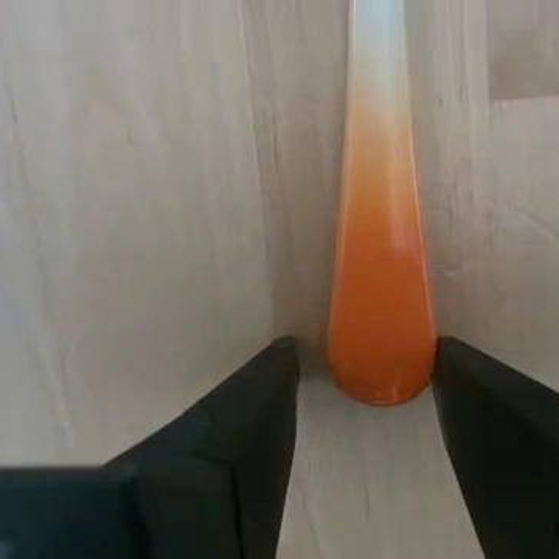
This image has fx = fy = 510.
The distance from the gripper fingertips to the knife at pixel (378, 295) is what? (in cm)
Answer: 1.7 centimetres.
